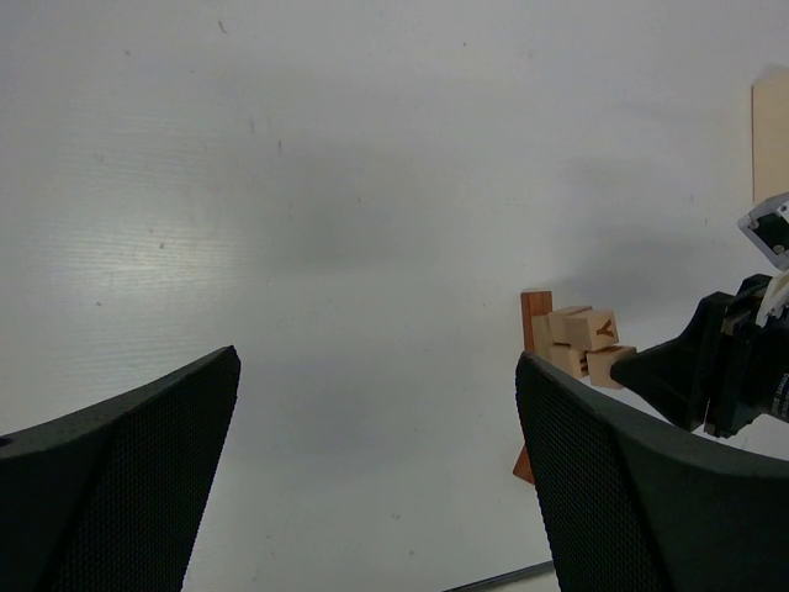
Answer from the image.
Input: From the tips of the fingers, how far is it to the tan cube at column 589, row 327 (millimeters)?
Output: About 317 millimetres
